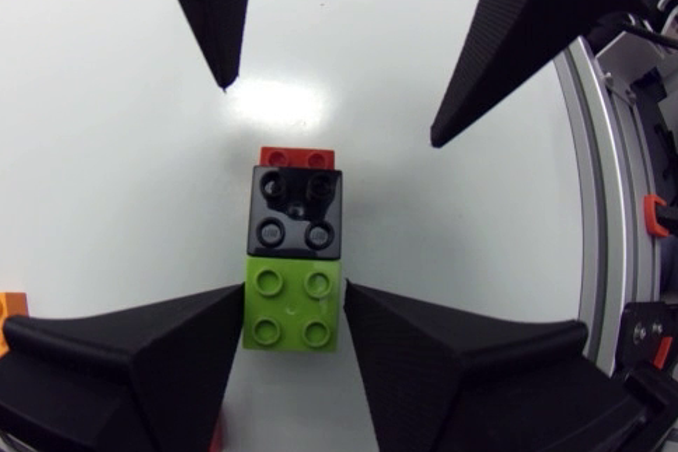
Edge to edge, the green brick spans three centimetres.
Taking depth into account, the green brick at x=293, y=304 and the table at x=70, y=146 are sixteen centimetres apart.
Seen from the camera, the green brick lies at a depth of nine centimetres.
